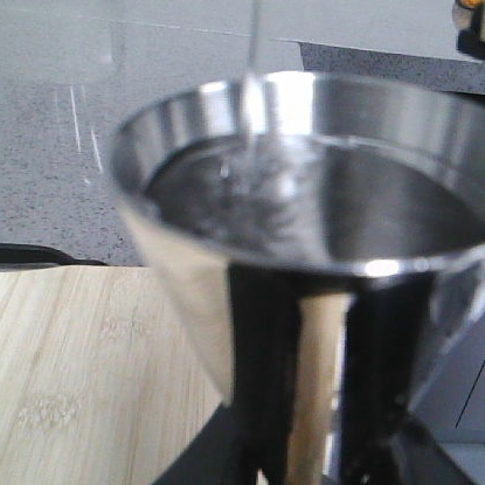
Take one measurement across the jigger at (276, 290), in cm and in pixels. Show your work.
Actual span ≈ 4.1 cm
Endpoints: (124, 219), (438, 366)
Apparent span = √((438 − 124)² + (366 − 219)²) = 347 px
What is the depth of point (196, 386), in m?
0.22
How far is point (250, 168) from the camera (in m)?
0.11
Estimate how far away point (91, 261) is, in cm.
30.1
